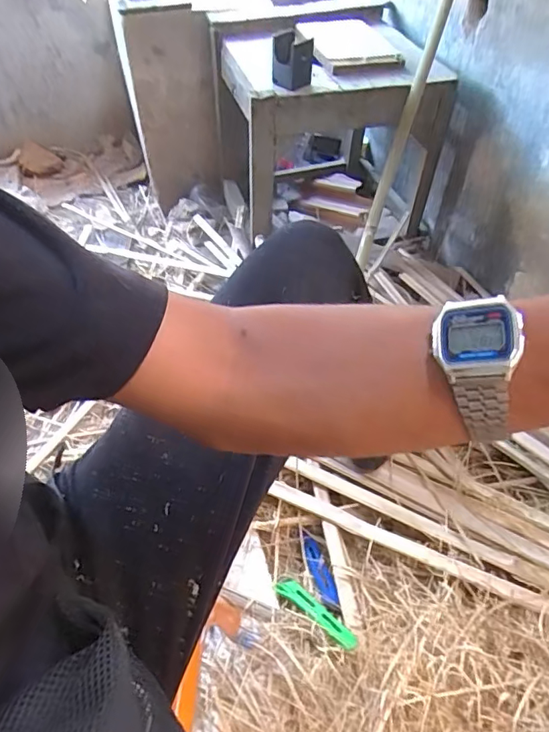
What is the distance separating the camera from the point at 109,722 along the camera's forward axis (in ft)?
0.915

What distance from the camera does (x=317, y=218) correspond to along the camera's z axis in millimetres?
1464

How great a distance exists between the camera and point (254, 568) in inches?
29.65

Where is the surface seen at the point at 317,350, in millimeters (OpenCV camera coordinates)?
(20, -7, 242)

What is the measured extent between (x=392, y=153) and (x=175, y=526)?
120.1 centimetres

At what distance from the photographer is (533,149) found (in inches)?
37.42

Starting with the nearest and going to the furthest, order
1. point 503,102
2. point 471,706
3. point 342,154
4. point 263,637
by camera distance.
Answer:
point 471,706, point 263,637, point 503,102, point 342,154

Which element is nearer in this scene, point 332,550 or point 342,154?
point 332,550

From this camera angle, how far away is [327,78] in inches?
39.70

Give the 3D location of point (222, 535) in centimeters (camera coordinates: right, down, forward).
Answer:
(-4.0, 13.1, 38.8)

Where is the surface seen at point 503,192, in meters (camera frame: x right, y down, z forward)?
(0.488, -0.369, 1.074)

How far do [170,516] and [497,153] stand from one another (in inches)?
40.03

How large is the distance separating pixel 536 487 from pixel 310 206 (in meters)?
0.972

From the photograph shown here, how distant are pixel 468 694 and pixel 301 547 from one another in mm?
284

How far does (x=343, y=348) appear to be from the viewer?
9.33 inches

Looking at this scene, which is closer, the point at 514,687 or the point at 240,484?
the point at 240,484

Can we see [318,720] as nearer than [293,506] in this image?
Yes

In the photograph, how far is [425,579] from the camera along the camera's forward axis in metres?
0.730

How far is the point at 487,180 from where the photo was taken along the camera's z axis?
3.629 feet

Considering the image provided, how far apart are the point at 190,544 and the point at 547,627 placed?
1.718ft

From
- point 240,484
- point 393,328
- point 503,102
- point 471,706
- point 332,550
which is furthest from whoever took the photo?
point 503,102

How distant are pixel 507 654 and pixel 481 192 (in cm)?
93.1

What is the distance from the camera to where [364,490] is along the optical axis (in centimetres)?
79.6
